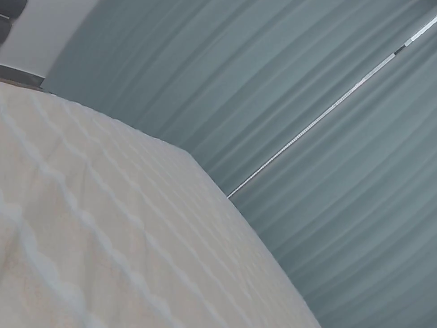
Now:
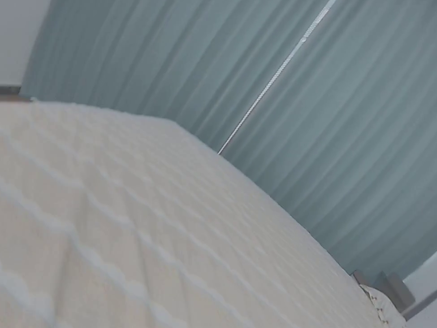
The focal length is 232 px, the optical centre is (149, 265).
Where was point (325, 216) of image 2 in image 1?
[324, 283]
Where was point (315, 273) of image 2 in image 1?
out of view
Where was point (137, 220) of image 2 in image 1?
[100, 291]
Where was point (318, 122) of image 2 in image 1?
[337, 186]
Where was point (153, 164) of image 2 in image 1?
[153, 198]
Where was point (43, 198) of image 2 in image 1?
out of view
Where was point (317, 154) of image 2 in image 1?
[330, 218]
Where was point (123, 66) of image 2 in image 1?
[151, 84]
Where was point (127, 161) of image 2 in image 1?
[118, 188]
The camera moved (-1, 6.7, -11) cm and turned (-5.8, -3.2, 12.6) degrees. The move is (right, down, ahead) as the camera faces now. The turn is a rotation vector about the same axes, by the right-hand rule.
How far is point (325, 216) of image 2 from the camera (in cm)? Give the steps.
In image 1: (324, 283)
Lens distortion: too large to triangulate
Depth ≈ 124.7 cm
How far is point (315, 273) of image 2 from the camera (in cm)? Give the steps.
In image 1: out of view, so can't triangulate
Depth ≈ 61.6 cm
